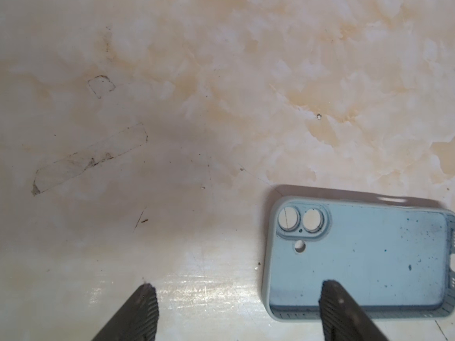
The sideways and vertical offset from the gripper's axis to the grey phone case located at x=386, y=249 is 0.111 metres to the right and 0.059 metres down.
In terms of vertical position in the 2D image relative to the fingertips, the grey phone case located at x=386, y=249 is further up.
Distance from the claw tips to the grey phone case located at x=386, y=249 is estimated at 0.149 metres.
